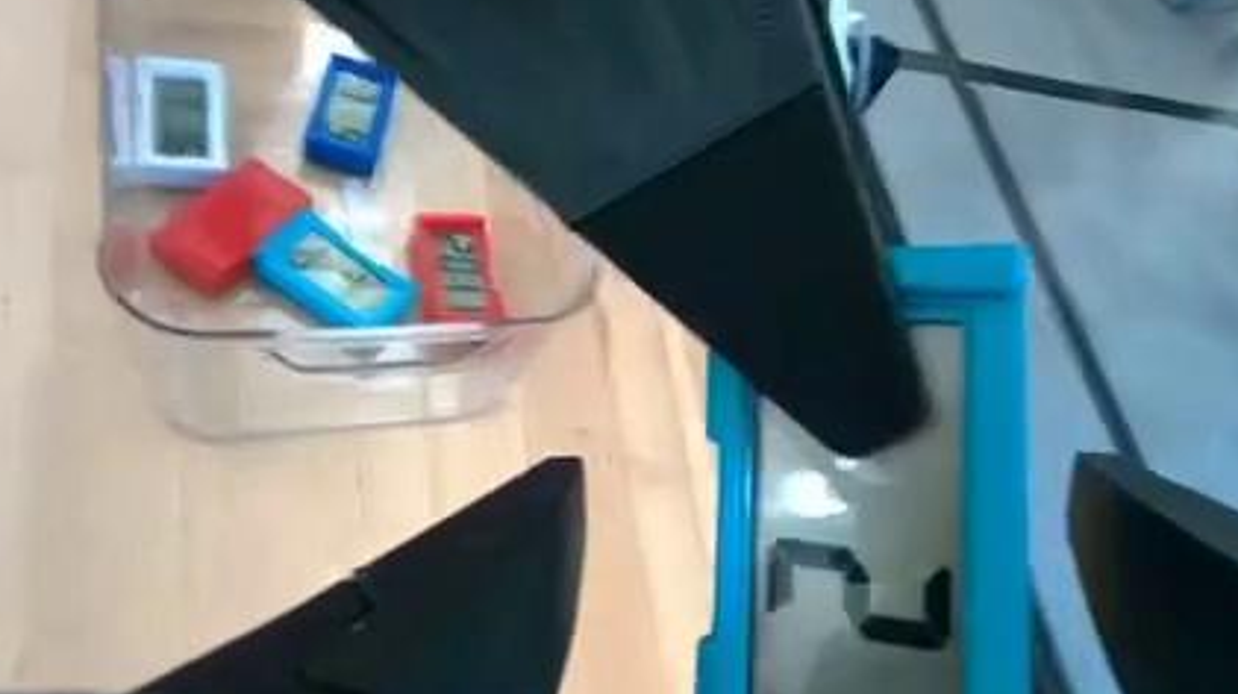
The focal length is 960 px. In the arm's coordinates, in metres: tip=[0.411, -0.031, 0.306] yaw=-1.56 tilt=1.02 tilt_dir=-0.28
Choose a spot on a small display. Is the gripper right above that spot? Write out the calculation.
Small display: at (848, 607)
Going straight down, the gripper lands at: (841, 499)
Offset right in the picture ≈ 0.000 m
Offset up in the picture ≈ -0.013 m
Picture right, in the arm's axes = (cos(yaw), sin(yaw)) = (cos(-1.56), sin(-1.56)) = (0.011, -1.000)
Picture up, in the arm's axes = (-sin(yaw), cos(yaw)) = (1.000, 0.011)
Move = offset right × picture right + offset up × picture up = 0.000 × (0.011, -1.000) + (-0.013) × (1.000, 0.011) = (-0.013, 0.000) m
New position = tip + move = (0.411, -0.031) + (-0.013, 0.000) = (0.398, -0.031) m
Distance to move = √((-0.013)² + 0.000²) = 0.013 m
Lined up (within 0.02 m)? 0.013 < 0.02, so yes
